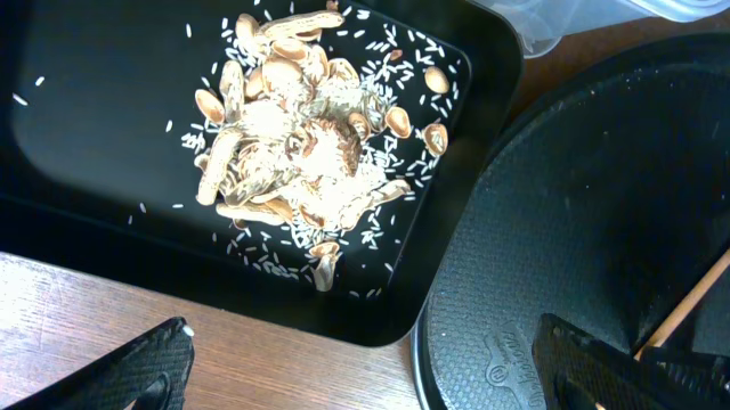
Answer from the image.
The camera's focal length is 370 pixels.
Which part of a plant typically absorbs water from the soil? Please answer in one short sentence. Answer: The roots of a plant typically absorb water from the soil.
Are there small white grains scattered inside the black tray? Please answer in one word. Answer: Yes
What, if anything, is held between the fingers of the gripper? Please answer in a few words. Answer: Nothing between its fingers.
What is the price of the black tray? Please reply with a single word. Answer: Unknown
Going 10 in along the direction the fingers point: short of the shallow black tray located at 104,171 still? Answer: nope
How far laterally do the gripper fingers have to travel to be aligned with the shallow black tray located at 104,171, in inches? Answer: left by 5.8 in
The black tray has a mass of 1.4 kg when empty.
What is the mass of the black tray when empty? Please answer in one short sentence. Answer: The empty black tray has a mass of 1.4 kg.
